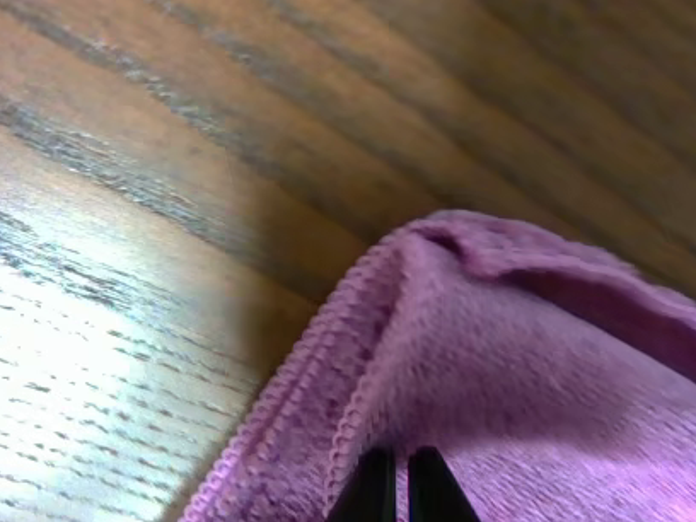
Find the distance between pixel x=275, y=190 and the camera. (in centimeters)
9.9 centimeters

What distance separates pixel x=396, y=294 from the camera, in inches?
3.6 inches

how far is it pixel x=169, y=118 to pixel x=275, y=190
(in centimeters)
2.1 centimeters

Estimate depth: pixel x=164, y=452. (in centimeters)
10.9 centimeters

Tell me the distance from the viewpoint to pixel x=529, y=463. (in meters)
0.094 meters

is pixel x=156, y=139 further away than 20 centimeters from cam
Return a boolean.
false

